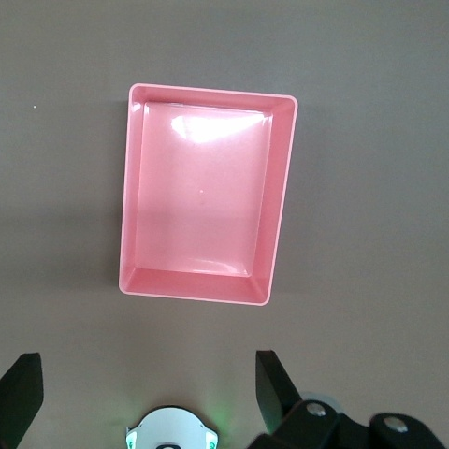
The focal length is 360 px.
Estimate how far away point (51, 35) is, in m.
0.594
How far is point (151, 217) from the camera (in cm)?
65.5
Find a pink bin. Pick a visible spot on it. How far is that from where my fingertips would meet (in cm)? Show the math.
Where the fingertips would meet: at (149, 357), depth ≈ 16.4 cm
Pink bin: at (207, 154), depth ≈ 62.6 cm
Forward = object depth - fingertip depth = 62.6 - 16.4 = 46.2 cm
Right of the fingertips ≈ 6.9 cm
Down from the fingertips ≈ -18.3 cm
Distance = sqrt(forward^2 + right^2 + down^2) = sqrt(46.2^2 + 6.9^2 + (-18.3)^2) = 50.2 cm
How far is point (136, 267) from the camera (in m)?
0.672
